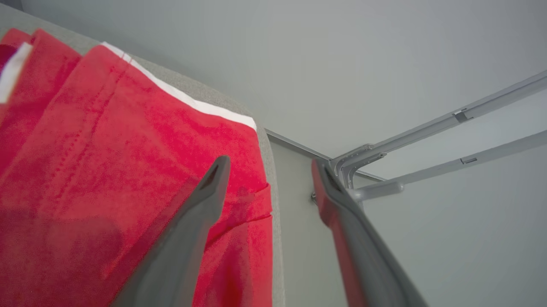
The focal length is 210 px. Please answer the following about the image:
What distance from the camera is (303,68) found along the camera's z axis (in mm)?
508

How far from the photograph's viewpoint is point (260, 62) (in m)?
0.492

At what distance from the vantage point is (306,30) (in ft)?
1.407

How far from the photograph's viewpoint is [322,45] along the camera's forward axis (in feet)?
1.500

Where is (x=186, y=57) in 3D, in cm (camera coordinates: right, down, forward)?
(-19.2, -20.8, 47.1)

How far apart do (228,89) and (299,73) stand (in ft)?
0.614

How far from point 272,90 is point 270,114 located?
0.095m

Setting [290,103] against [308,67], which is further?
[290,103]

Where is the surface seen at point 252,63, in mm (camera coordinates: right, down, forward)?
(-47, -202, 493)

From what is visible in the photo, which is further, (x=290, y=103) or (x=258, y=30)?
(x=290, y=103)

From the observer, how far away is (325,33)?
1.424ft

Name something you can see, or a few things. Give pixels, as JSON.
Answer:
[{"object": "red garment", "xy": [107, 149]}]

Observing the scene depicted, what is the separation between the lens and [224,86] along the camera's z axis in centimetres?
54.8

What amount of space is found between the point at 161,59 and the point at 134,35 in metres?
0.064

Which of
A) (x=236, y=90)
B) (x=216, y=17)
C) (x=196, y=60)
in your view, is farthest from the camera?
(x=236, y=90)

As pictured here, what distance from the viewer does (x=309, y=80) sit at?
536 millimetres

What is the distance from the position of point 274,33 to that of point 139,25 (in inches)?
10.35

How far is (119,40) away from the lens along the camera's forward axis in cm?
42.6
